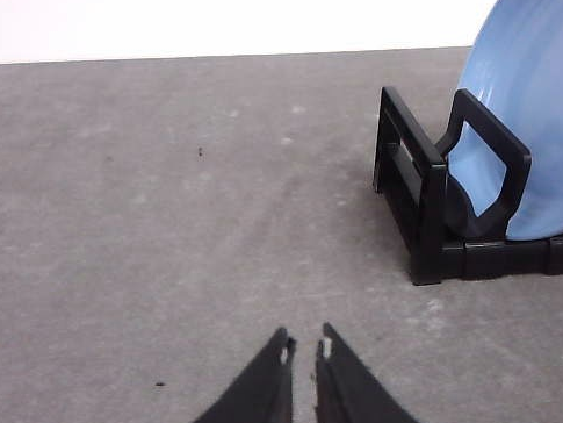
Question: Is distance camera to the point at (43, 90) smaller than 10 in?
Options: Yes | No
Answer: No

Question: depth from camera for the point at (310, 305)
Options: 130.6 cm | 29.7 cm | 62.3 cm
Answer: 29.7 cm

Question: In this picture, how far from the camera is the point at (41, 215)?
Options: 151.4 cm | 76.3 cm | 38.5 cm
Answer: 38.5 cm

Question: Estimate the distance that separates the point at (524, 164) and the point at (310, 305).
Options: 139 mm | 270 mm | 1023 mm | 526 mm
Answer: 139 mm

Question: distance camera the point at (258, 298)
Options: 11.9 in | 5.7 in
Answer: 11.9 in

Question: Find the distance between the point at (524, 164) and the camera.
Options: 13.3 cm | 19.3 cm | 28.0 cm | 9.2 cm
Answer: 28.0 cm

